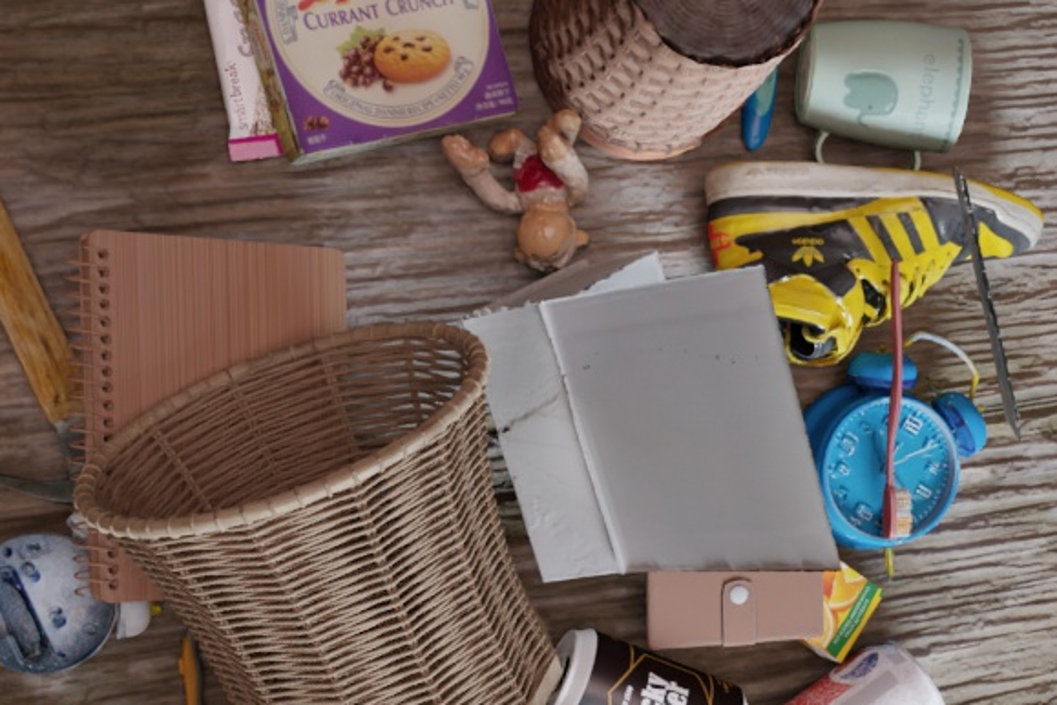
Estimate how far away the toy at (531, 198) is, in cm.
105.8
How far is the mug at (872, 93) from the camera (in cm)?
111.8
